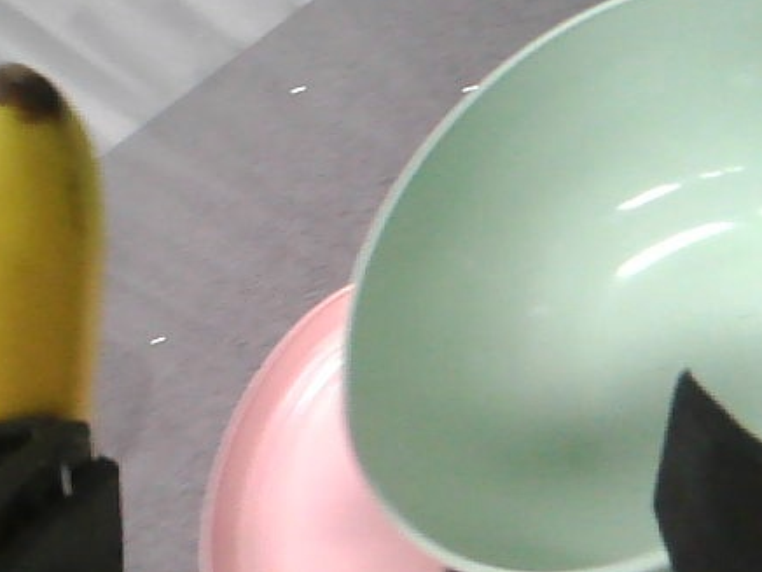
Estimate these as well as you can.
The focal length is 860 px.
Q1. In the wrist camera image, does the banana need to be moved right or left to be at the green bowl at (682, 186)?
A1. right

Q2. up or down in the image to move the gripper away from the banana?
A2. down

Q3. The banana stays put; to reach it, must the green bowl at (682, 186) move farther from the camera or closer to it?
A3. closer

